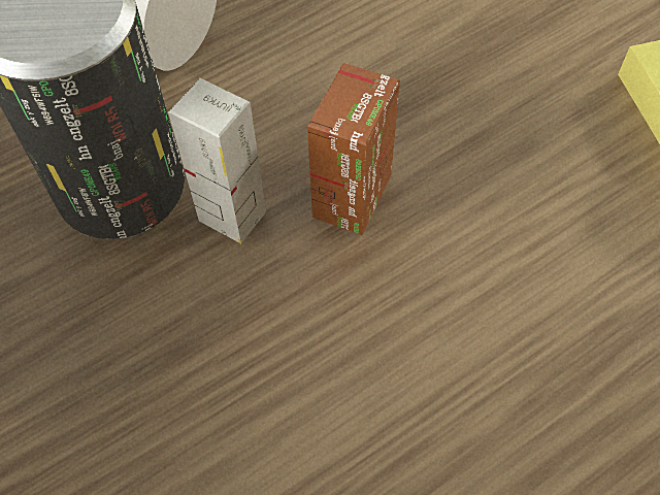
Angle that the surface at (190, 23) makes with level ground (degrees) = 90
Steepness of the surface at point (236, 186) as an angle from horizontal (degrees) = 90
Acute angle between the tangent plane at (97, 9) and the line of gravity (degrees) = 90
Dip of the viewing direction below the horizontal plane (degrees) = 59
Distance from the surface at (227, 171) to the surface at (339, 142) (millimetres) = 50
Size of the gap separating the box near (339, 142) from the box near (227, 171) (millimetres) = 24
